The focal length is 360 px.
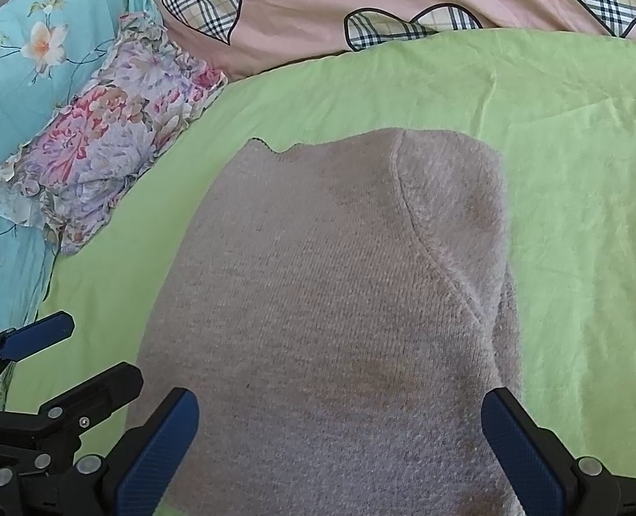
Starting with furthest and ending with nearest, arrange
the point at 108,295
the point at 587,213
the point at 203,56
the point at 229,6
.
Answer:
the point at 203,56
the point at 229,6
the point at 108,295
the point at 587,213

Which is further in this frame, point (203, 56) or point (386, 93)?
point (203, 56)

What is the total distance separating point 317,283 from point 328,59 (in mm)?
418

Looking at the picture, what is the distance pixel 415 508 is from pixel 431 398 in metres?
0.046

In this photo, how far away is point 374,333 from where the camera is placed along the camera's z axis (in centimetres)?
14.9

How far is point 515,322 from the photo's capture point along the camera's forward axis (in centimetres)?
15.5

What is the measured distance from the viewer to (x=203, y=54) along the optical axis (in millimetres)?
554

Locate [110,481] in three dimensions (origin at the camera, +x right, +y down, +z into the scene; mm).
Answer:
(-48, 48, 58)

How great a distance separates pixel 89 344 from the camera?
0.315 m

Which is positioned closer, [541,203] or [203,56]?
[541,203]

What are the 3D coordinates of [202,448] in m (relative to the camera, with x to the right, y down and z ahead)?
(-0.060, 0.094, 0.154)

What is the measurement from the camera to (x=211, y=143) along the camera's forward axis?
1.541 feet

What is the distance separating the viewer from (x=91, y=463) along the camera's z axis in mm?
62

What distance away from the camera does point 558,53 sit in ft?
0.942

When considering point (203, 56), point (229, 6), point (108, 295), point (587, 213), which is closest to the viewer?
point (587, 213)

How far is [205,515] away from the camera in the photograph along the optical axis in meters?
0.134

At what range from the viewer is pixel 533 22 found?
311mm

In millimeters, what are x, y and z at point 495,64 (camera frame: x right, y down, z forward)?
(193, -225, 322)

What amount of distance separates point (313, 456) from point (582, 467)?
0.357 feet

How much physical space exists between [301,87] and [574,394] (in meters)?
0.472

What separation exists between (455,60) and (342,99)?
0.476 ft

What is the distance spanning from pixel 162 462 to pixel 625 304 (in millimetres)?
237

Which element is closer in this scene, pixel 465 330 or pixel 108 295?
pixel 465 330
